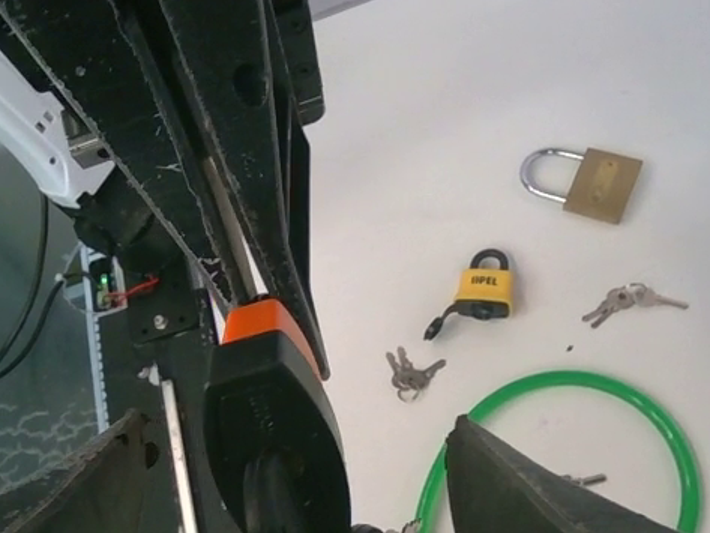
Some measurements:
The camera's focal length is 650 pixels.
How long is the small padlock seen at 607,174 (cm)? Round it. around 10 centimeters
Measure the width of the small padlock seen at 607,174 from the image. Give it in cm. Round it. around 6 centimeters
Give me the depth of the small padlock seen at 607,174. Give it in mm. around 583 millimeters
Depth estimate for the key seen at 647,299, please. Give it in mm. around 550 millimeters
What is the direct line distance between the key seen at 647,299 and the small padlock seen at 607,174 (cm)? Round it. around 12 centimeters
